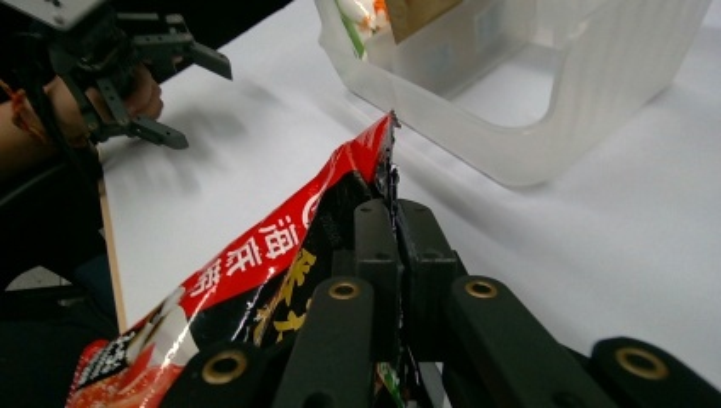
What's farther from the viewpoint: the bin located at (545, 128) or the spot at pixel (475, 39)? spot at pixel (475, 39)
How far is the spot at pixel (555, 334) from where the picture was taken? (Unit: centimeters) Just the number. 15.8
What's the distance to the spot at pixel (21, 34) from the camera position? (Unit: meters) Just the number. 0.307
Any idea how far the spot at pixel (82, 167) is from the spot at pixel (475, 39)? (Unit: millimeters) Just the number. 412
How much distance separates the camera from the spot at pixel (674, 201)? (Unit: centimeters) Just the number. 17.5
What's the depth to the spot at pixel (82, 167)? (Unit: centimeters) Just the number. 39.7
